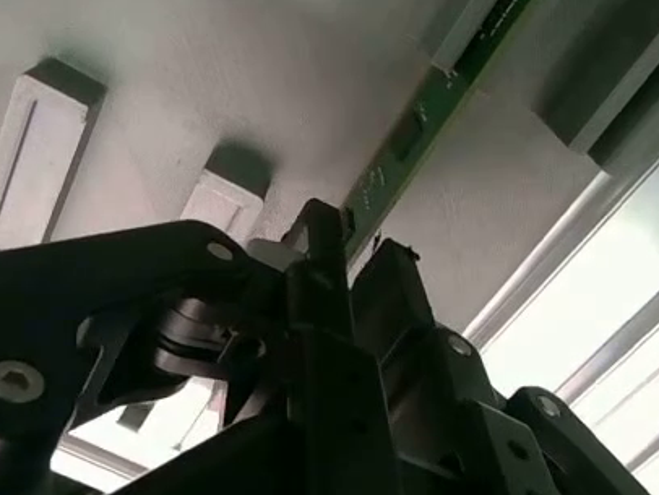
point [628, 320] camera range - 20.0 cm
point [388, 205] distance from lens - 14.8 cm
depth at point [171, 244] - 10.9 cm
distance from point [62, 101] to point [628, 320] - 17.3 cm
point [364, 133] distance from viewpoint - 16.6 cm
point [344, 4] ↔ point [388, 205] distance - 4.8 cm
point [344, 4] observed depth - 15.2 cm
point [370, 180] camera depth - 16.4 cm
